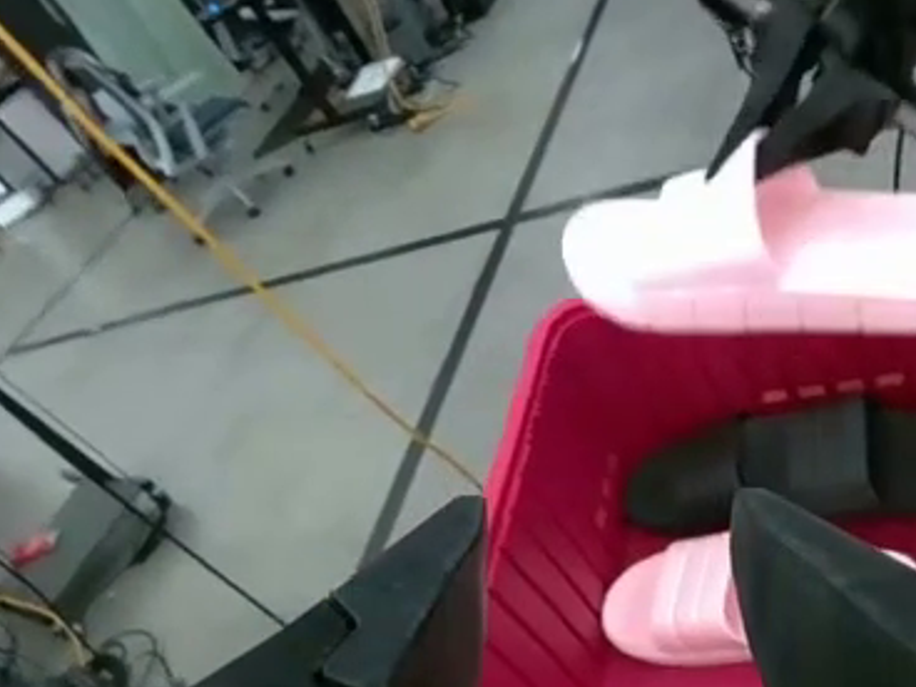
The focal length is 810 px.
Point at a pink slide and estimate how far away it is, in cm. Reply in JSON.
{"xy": [735, 255], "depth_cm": 35.9}
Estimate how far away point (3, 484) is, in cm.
342.5
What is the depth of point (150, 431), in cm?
324.5
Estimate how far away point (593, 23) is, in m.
4.05
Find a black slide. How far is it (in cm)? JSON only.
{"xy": [857, 456], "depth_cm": 61.3}
